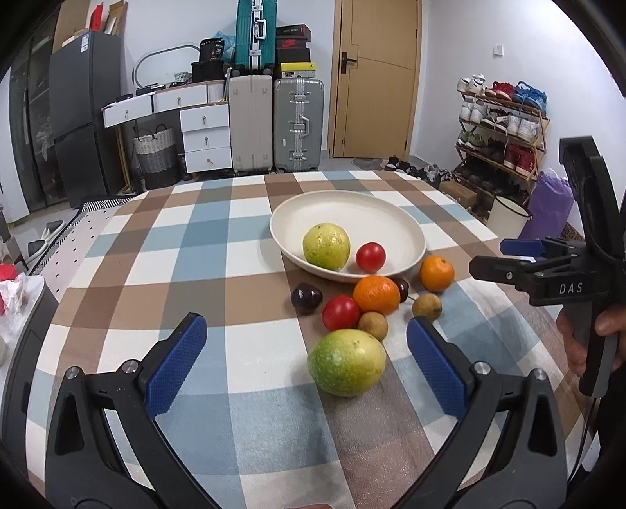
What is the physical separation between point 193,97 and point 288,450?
182.0 centimetres

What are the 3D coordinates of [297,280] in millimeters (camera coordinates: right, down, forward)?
(-10, 37, 256)

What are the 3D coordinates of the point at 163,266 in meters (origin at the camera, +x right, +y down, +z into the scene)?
(-0.177, 0.025, 0.260)

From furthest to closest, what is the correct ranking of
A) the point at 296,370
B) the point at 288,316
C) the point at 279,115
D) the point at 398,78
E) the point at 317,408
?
the point at 398,78
the point at 279,115
the point at 288,316
the point at 296,370
the point at 317,408

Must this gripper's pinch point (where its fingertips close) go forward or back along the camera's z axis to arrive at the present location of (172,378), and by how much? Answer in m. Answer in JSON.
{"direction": "back", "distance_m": 0.063}

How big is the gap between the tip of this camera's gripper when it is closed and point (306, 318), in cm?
9.0

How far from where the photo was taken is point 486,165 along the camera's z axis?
1.366 meters

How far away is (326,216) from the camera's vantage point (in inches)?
14.04

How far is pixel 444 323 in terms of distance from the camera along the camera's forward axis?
0.662ft

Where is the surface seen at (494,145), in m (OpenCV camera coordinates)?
(1.312, -0.702, 1.186)

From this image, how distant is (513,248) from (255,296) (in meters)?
0.277

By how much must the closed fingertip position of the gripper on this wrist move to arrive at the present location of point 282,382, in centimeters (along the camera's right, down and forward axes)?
(-1.8, 6.9, 3.1)

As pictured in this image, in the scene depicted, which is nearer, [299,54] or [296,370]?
[296,370]

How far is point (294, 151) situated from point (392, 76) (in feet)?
4.473

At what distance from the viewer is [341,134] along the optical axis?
2.147m

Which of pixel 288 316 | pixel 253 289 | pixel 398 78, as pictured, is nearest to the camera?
pixel 288 316

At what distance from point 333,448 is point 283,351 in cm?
9.0

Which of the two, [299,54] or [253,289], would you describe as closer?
[253,289]

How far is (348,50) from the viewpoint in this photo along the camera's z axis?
1.636 meters

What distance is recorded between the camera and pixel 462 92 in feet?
4.042

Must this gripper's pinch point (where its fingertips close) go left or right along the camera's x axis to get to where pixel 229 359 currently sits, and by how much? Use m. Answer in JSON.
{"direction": "left", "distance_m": 0.063}

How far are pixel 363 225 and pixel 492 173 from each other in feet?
5.467

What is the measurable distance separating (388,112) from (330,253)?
240.3 cm

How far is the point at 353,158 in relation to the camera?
231.1 cm

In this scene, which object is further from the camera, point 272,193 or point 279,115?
point 279,115

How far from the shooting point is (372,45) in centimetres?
161.7

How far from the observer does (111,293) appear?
21.2cm
